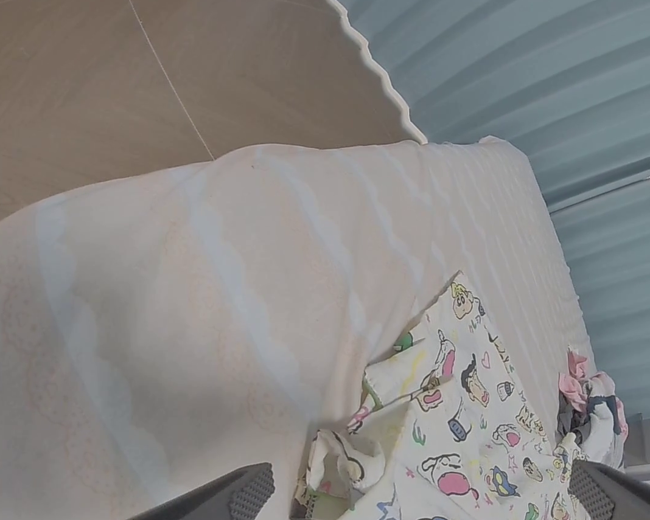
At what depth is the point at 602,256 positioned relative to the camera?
104.9cm

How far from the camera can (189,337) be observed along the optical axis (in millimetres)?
142

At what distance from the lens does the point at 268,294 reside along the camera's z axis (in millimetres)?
177

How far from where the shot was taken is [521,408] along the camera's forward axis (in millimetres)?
327

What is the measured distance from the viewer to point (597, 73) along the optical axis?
2.745ft

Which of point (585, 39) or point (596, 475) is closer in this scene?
point (596, 475)

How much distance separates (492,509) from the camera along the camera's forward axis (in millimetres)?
188

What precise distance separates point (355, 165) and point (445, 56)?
50.98 inches

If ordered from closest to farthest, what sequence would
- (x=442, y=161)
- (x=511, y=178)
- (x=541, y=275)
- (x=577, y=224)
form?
1. (x=442, y=161)
2. (x=541, y=275)
3. (x=511, y=178)
4. (x=577, y=224)

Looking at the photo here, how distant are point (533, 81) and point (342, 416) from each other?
1421mm

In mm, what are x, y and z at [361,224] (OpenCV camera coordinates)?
(28, -28, 254)

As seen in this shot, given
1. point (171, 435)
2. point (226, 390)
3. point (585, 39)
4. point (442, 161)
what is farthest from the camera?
point (585, 39)

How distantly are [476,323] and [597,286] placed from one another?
1.322 metres

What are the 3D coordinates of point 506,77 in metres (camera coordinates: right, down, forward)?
(0.680, -0.785, 1.077)

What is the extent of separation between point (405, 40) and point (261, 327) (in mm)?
1558

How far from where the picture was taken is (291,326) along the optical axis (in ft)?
0.579

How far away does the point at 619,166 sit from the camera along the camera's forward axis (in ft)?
2.934

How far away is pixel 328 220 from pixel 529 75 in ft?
4.337

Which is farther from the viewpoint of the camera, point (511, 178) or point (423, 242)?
point (511, 178)

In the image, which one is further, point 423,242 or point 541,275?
point 541,275

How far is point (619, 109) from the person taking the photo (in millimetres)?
826

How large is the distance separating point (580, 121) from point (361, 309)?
1.342m

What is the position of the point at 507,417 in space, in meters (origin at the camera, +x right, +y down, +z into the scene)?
(0.217, 0.192, 0.309)
